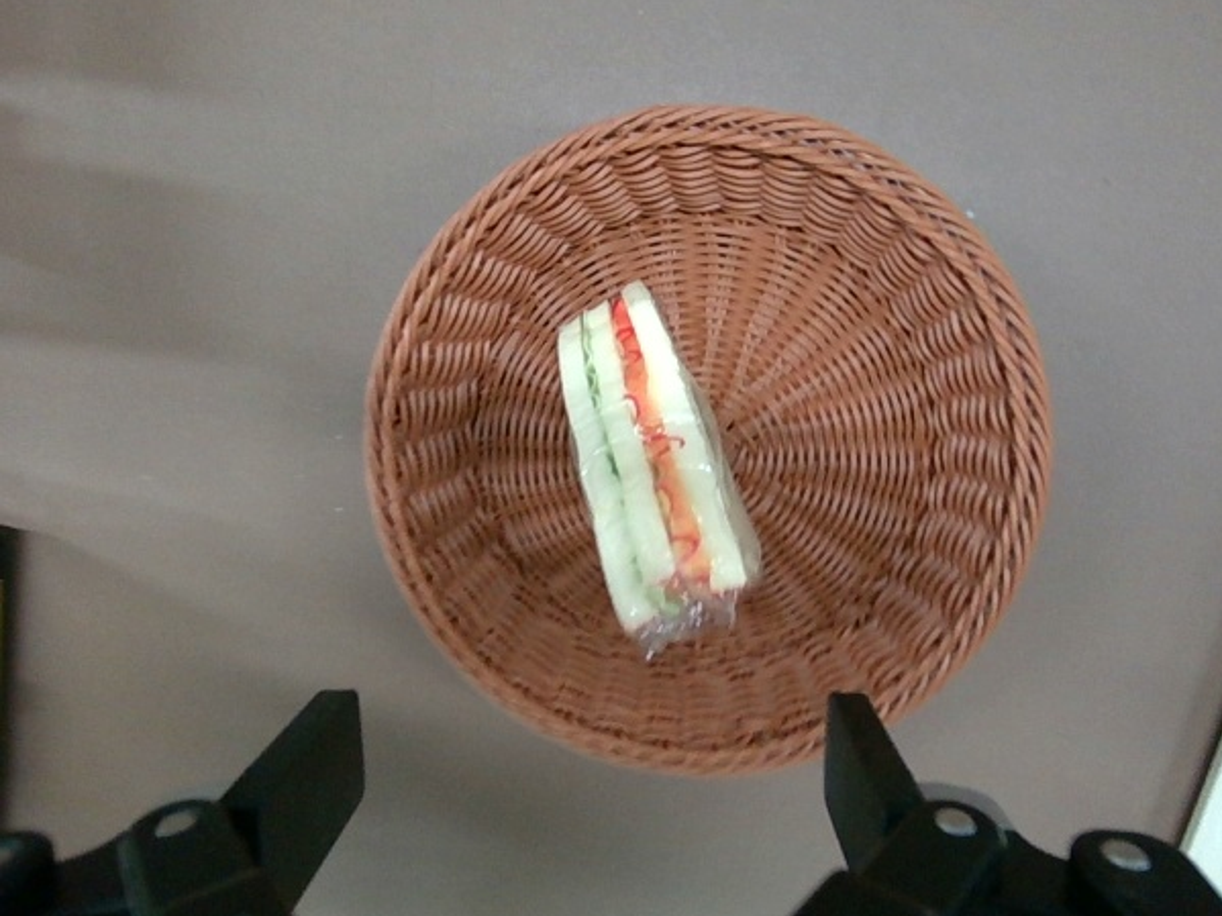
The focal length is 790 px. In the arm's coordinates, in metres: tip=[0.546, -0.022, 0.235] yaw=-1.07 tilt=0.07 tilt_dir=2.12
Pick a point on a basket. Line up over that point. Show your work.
Basket: pixel (898, 462)
Spot straight below the gripper: (643, 544)
Offset right in the picture: about 0.113 m
Offset up in the picture: about 0.010 m
Picture right, in the arm's axes = (cos(yaw), sin(yaw)) = (cos(-1.07), sin(-1.07)) = (0.480, -0.877)
Picture up, in the arm's axes = (-sin(yaw), cos(yaw)) = (0.877, 0.480)
Move = offset right * picture right + offset up * picture up = 0.113 * (0.480, -0.877) + 0.010 * (0.877, 0.480) = (0.063, -0.094) m
Target = tip + move = (0.546, -0.022) + (0.063, -0.094) = (0.609, -0.116) m
Distance to move = sqrt(0.063^2 + (-0.094)^2) = 0.113 m
Lined up to begin with (within 0.02 m)? 0.113 >= 0.02, so no
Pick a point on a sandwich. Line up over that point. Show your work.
Sandwich: pixel (653, 462)
Spot straight below the gripper: (643, 544)
Offset right in the picture: about 0.003 m
Offset up in the picture: about 0.026 m
Picture right, in the arm's axes = (cos(yaw), sin(yaw)) = (cos(-1.07), sin(-1.07)) = (0.480, -0.877)
Picture up, in the arm's axes = (-sin(yaw), cos(yaw)) = (0.877, 0.480)
Move = offset right * picture right + offset up * picture up = 0.003 * (0.480, -0.877) + 0.026 * (0.877, 0.480) = (0.024, 0.010) m
Target = tip + move = (0.546, -0.022) + (0.024, 0.010) = (0.570, -0.012) m
Distance to move = sqrt(0.024^2 + 0.010^2) = 0.026 m
Lined up to begin with (within 0.02 m)? 0.026 >= 0.02, so no
